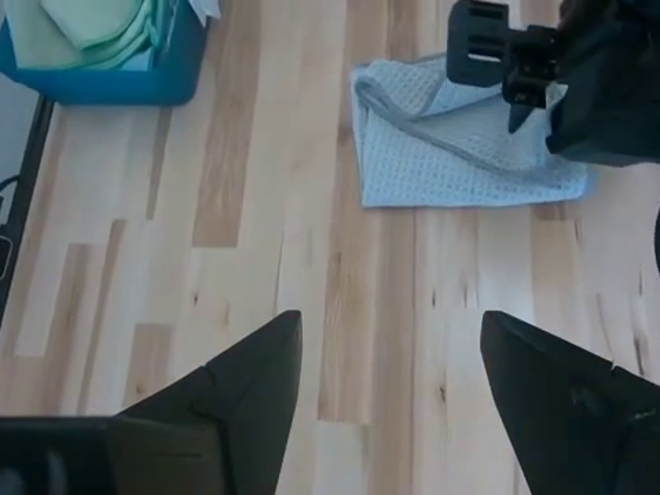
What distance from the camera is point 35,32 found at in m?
0.444

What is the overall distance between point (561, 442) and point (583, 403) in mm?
11

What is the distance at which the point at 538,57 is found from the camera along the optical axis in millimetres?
273

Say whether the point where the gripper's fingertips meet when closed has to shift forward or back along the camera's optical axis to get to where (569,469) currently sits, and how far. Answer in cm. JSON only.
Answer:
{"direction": "back", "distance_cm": 3.9}

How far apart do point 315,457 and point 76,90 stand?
424 millimetres

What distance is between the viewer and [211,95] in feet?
1.542

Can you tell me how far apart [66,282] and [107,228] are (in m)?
0.064

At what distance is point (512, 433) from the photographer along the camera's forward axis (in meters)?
0.089

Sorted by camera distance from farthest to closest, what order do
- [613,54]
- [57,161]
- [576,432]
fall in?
[57,161] → [613,54] → [576,432]

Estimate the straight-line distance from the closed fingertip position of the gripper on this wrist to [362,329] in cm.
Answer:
27.9

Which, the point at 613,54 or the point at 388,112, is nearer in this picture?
the point at 613,54

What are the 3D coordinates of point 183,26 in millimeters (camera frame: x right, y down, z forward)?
(-142, -215, 439)

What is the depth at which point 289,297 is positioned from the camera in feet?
1.313

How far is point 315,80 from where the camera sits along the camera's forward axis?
45.4 centimetres

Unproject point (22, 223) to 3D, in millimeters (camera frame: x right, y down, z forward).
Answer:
(-314, -25, 467)

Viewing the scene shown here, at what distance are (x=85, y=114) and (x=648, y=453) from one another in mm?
558

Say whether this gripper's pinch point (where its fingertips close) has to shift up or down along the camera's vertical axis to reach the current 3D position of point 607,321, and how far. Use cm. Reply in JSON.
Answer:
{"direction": "down", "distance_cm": 4.0}

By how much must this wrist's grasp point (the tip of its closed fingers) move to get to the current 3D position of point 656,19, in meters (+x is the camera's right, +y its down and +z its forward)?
(0.149, -0.133, 0.107)

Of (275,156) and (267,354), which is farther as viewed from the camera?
(275,156)

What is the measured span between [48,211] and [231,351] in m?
0.472

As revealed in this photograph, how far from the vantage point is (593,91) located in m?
0.233

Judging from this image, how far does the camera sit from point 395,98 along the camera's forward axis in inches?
16.27

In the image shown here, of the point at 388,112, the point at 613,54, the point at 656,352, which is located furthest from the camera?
the point at 388,112

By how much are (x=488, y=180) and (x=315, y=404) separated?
0.787ft

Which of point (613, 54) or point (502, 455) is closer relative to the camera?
point (613, 54)

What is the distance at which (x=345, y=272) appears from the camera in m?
0.397

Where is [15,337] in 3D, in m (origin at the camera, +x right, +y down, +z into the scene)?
(-0.300, 0.086, 0.435)
